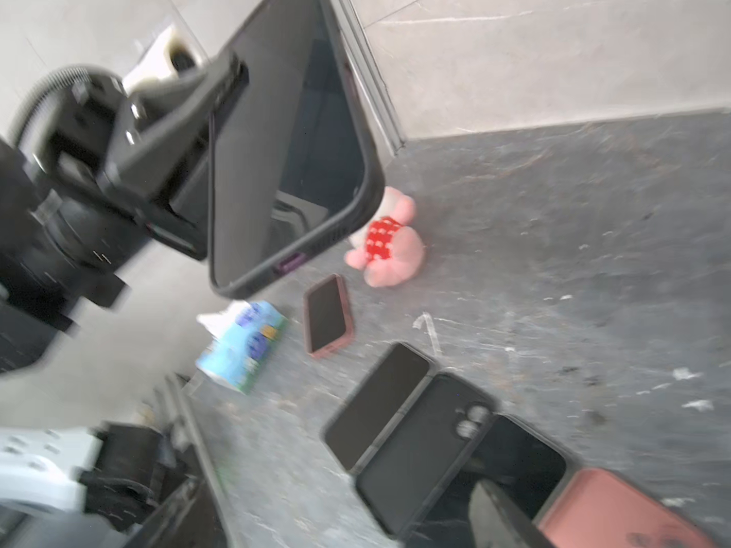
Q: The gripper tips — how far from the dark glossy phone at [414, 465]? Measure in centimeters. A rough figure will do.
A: 27 cm
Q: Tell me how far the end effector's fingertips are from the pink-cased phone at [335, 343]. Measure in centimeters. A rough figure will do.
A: 41 cm
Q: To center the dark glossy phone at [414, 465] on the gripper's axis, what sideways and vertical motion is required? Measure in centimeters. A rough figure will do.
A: right 7 cm / down 20 cm
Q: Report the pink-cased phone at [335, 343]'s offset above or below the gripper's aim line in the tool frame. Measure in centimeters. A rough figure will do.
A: down 19 cm
